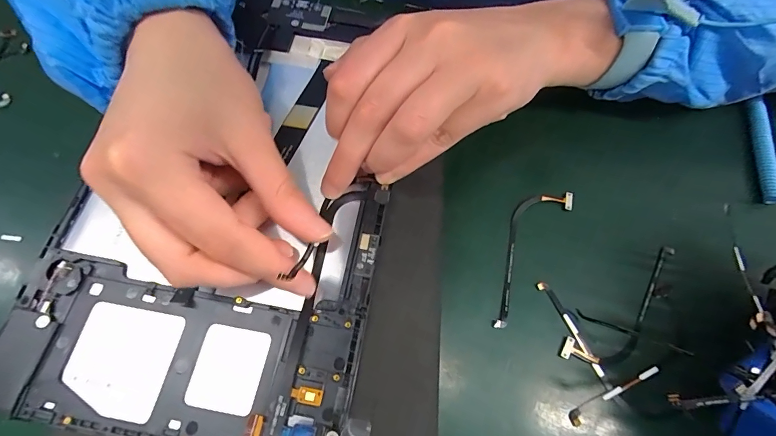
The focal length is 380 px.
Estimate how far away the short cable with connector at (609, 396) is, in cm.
18.0
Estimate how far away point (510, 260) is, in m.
0.203
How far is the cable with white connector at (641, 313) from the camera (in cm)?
19.5
